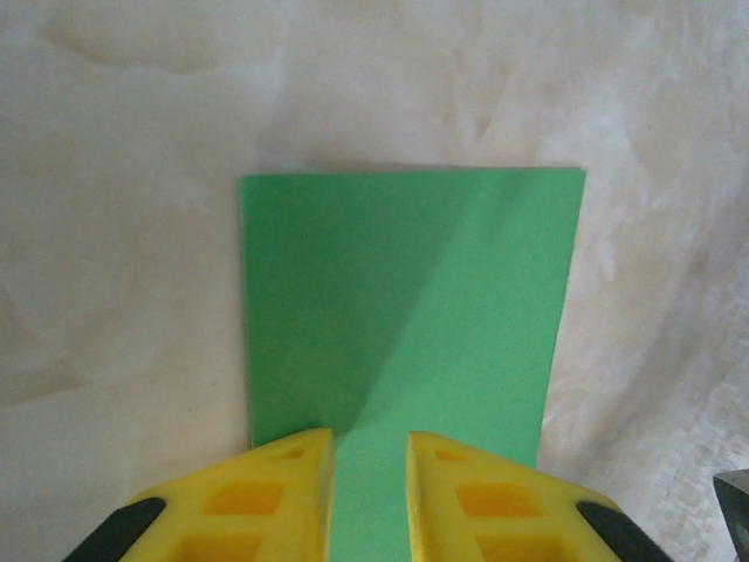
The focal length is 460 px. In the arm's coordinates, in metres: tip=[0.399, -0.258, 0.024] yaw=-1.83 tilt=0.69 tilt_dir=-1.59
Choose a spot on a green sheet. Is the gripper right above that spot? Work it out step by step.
Green sheet: pixel (404, 293)
Going straight down, the gripper lands at: (349, 435)
Error right in the picture ≈ 0.014 m
Error up in the picture ≈ 0.030 m
Picture right, in the arm's axes = (cos(yaw), sin(yaw)) = (cos(-1.83), sin(-1.83)) = (-0.256, -0.967)
Picture up, in the arm's axes = (-sin(yaw), cos(yaw)) = (0.967, -0.256)
Move = error right * picture right + error up * picture up = 0.014 * (-0.256, -0.967) + 0.030 * (0.967, -0.256) = (0.025, -0.021) m
Goal = tip + move = (0.399, -0.258) + (0.025, -0.021) = (0.424, -0.279) m
Length of the move = sqrt(0.025^2 + (-0.021)^2) = 0.033 m
Lined up (within 0.02 m)? 0.033 >= 0.02, so no
